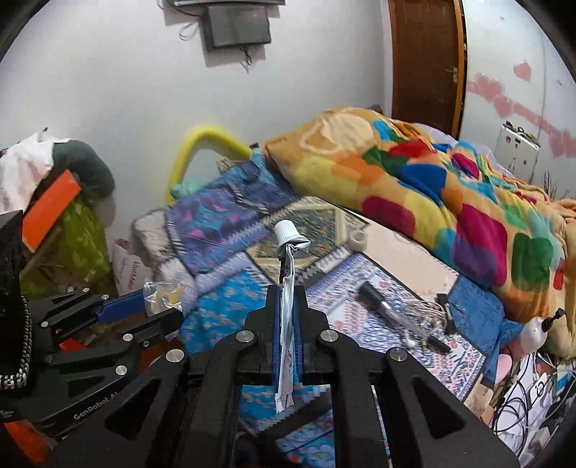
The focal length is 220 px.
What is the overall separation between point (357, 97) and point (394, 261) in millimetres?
2141

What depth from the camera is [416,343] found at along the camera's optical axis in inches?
10.13

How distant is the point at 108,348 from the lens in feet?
0.286

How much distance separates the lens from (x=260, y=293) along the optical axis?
0.365 m

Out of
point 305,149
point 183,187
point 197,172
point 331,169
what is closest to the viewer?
point 331,169

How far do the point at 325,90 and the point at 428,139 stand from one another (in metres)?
1.118

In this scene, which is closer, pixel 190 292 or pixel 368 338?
pixel 368 338

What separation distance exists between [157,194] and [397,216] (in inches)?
45.45

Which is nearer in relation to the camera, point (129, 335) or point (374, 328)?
point (129, 335)

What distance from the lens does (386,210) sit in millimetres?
461

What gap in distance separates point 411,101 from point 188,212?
2753 mm

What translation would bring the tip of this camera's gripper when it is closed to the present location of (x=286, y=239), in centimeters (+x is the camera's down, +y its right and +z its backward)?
(-3.6, 0.2, -1.0)

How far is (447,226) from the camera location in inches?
14.86

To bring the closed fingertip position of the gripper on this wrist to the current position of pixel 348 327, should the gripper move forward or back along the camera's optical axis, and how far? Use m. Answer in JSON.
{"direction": "forward", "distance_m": 0.170}

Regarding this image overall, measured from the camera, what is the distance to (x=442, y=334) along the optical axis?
0.834ft

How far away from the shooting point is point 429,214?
1.336ft

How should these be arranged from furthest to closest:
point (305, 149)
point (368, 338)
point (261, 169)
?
point (261, 169) > point (305, 149) > point (368, 338)

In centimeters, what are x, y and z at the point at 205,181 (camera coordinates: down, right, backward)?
(-34.3, -45.6, -125.4)

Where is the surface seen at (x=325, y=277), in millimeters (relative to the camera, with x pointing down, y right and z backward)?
(66, 77, -372)

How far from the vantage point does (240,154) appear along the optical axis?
51.08 inches

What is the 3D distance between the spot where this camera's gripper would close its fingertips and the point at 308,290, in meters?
0.238

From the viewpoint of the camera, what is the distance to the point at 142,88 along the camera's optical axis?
0.732 meters

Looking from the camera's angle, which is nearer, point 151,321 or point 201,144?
point 151,321

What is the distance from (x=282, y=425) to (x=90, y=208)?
46.51 inches

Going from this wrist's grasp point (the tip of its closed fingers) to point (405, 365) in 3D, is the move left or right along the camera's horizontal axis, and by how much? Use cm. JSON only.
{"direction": "right", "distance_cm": 4.0}

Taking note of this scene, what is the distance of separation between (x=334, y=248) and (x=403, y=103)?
105.77 inches

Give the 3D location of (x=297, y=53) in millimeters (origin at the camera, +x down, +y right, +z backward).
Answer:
(-1313, 119, -1163)
